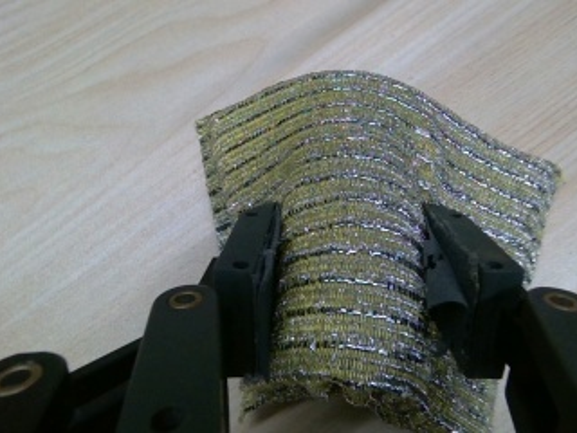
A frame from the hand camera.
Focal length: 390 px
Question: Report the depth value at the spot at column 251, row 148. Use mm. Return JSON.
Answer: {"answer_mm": 114}

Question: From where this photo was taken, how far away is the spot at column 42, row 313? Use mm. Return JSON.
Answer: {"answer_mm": 126}

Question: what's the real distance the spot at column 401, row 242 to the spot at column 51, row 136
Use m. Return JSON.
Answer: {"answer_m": 0.127}

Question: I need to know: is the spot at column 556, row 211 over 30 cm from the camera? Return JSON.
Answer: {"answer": false}

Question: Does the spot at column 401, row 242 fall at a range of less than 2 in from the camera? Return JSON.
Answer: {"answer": false}

